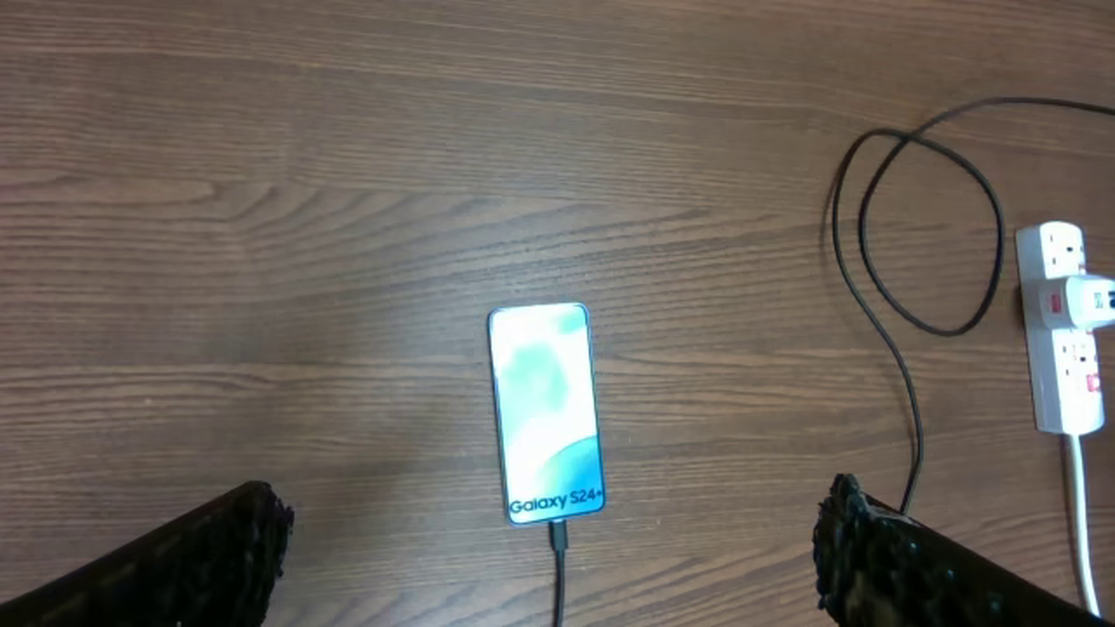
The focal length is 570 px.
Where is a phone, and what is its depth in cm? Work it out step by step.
Position in the image: (540, 337)
Opposite edges: (536, 305), (557, 518)
Span in the image = √((557 − 536)² + (518 − 305)²) = 214 px
Real span ≈ 15.8 cm
Distance from the camera = focal length × real span / span in the image = 570 × 15.8 / 214 = 42.1 cm
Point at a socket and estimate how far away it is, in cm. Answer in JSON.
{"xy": [1047, 242], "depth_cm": 54.7}
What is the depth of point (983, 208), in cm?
56.4
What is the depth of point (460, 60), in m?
0.434
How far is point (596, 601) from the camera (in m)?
0.428
